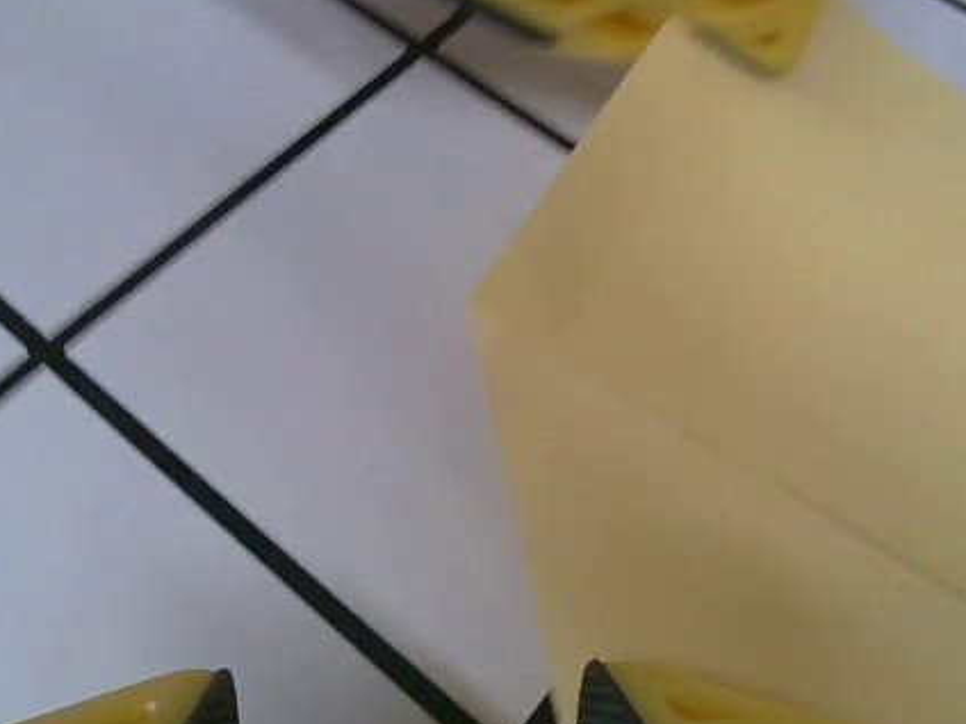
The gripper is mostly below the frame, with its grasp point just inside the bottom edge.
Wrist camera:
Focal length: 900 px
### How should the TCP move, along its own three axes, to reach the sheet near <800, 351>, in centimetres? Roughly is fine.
The fingertips need to go 6 cm right, 1 cm up and 7 cm forward.

